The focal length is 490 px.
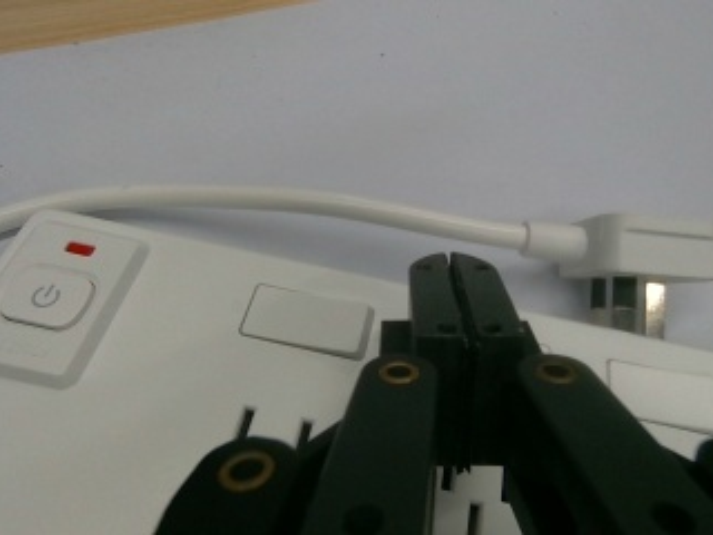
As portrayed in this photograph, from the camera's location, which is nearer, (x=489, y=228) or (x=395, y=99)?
(x=489, y=228)

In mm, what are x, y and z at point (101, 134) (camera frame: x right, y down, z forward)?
(-90, -47, 180)

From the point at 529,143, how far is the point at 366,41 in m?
0.09

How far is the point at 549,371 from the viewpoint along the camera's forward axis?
0.230 feet

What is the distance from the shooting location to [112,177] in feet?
0.56

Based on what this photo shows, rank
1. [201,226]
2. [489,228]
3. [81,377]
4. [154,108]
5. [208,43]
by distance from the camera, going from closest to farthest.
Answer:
[81,377]
[489,228]
[201,226]
[154,108]
[208,43]

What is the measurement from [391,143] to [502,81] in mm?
65

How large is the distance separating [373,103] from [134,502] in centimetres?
15.6

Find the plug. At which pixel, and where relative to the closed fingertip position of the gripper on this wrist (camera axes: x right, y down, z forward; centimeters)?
[642,261], offset (5.6, -0.9, 0.9)

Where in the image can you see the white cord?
(264, 201)

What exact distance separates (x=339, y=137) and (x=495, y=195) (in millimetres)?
62

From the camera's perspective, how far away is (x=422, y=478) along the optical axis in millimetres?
51

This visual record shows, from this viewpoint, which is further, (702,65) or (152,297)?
(702,65)

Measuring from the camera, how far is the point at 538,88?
0.672 feet

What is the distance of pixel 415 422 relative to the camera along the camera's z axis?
0.06 meters

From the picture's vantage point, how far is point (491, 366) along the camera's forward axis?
0.245 feet

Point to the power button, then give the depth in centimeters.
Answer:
(47,297), 11.5 centimeters

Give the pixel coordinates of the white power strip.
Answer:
[181,368]

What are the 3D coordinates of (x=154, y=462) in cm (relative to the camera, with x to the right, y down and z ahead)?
(-4.0, 3.9, 10.0)

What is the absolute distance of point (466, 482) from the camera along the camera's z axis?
94 mm

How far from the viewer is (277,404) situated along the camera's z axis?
0.349 ft
